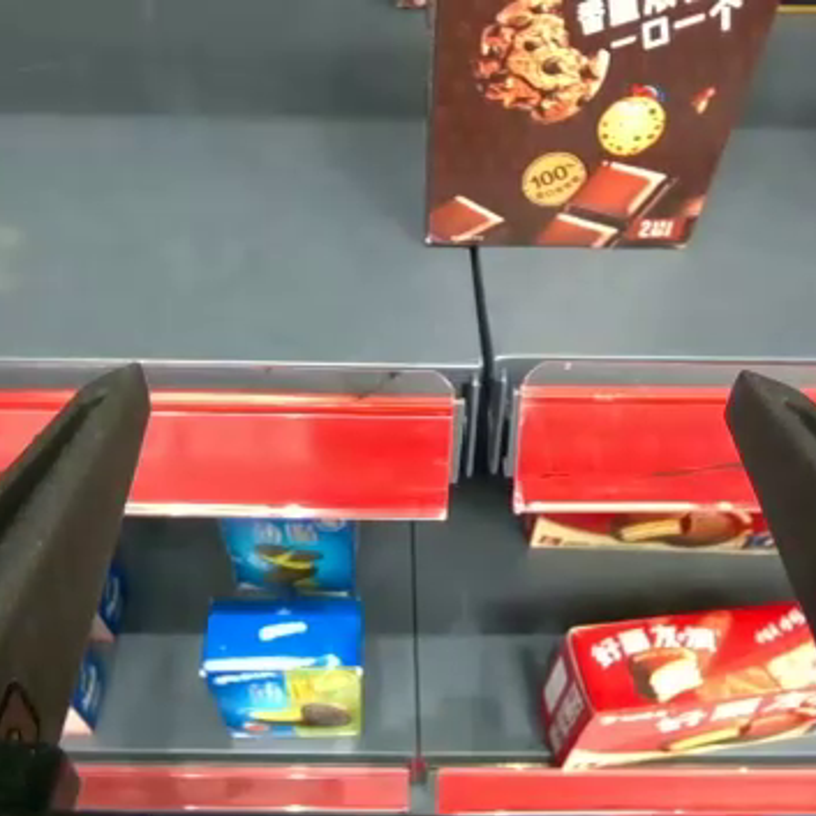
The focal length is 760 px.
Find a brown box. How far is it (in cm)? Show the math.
Position in the image: (602, 116)
Endpoints: (431, 123), (731, 123)
Apparent span = 731 − 431 = 300 px
True span ≈ 8.6 cm
Distance = focal length × true span / apparent span = 760 × 8.6 / 300 = 21.8 cm
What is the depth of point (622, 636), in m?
0.464
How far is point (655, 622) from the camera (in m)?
0.467
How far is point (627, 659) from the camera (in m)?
0.455
